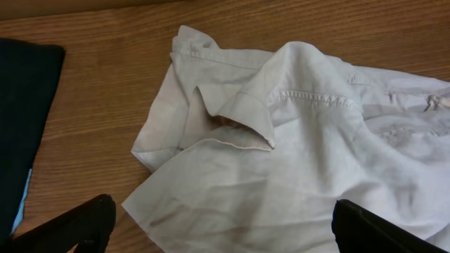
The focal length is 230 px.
[request] Horizontal and vertical move so the jaws point at the black garment at (30,60)?
Options: 24 cm right / 2 cm up | 24 cm left / 2 cm up | 24 cm left / 2 cm down | 24 cm right / 2 cm down
[reply] 24 cm left / 2 cm up
[request] Is the pale cloth at (214,162) less than 6.2 cm from the gripper's fingertips?
Options: No | Yes
[reply] No
[request] How much further along its pointing direction must the tool tip go to reach the level of the black garment at (30,60)?
Options: 13 cm | 22 cm
[reply] 22 cm
